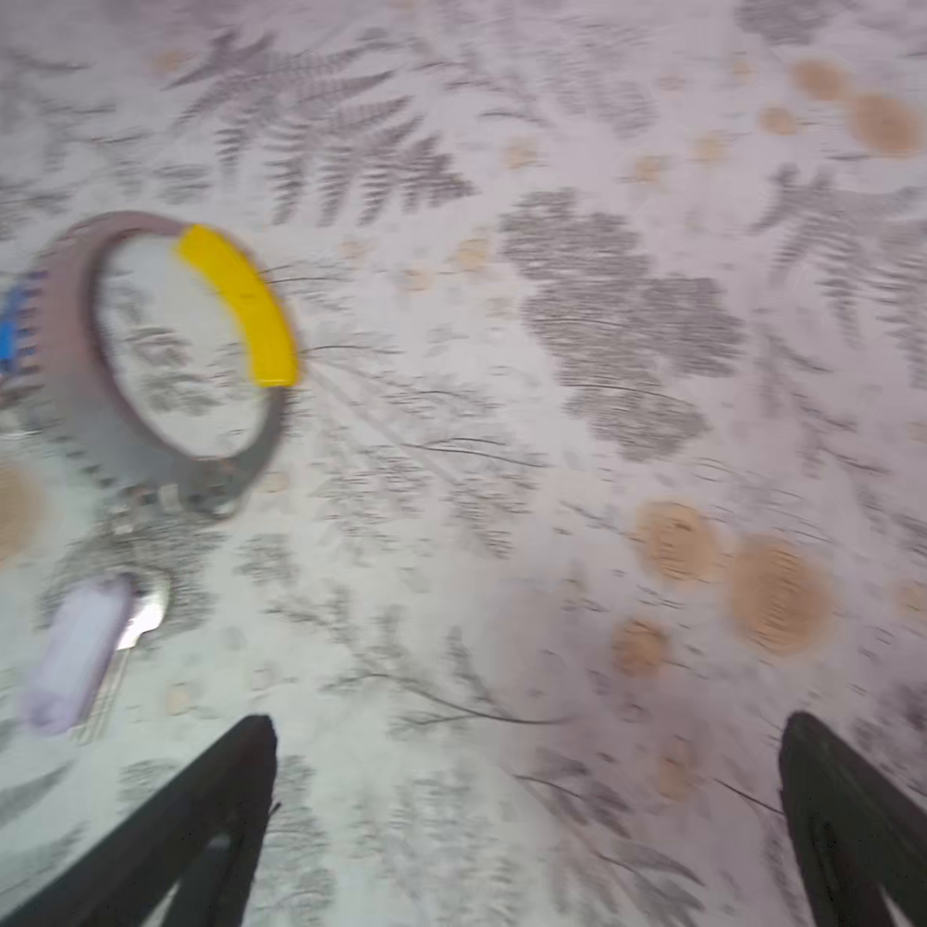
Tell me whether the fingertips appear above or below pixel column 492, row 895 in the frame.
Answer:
Above.
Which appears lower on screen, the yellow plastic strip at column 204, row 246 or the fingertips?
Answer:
The fingertips.
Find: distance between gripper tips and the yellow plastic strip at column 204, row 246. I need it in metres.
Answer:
~0.226 m.
